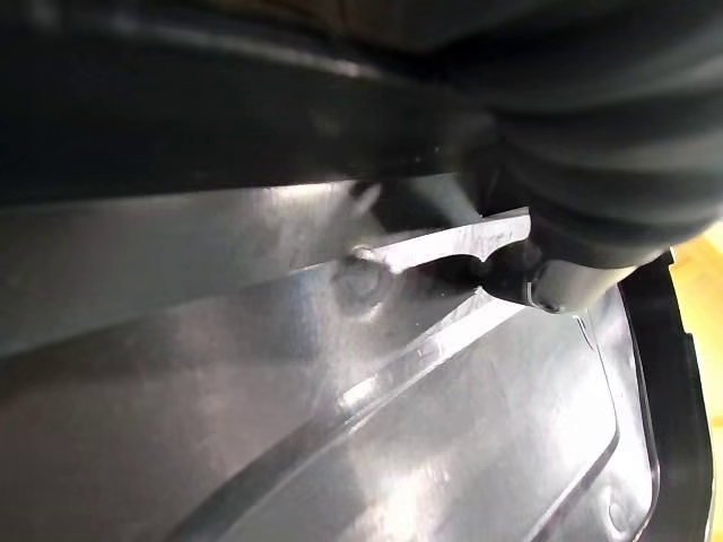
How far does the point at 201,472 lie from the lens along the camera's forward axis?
0.072m

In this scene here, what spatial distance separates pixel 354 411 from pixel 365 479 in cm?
1.9

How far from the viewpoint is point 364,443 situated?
0.094 m

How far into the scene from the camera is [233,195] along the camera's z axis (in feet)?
0.235

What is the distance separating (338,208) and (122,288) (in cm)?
4.8

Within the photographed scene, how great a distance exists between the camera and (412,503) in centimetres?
10.0

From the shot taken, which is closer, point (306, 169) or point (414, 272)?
point (306, 169)

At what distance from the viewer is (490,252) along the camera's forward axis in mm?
112

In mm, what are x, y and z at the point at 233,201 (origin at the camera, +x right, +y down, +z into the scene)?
(-29, -17, 72)

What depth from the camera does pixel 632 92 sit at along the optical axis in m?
0.041

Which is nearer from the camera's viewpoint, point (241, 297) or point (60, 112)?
point (60, 112)

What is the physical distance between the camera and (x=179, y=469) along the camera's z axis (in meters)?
0.070

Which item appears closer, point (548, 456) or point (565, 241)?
point (565, 241)

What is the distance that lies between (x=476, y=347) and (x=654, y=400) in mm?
177

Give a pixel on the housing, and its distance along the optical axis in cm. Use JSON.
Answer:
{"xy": [339, 452], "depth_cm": 9.0}

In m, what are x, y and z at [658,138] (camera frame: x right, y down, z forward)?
(0.038, -0.019, 0.044)

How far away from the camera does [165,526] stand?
0.224 feet

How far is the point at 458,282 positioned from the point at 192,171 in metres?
0.079
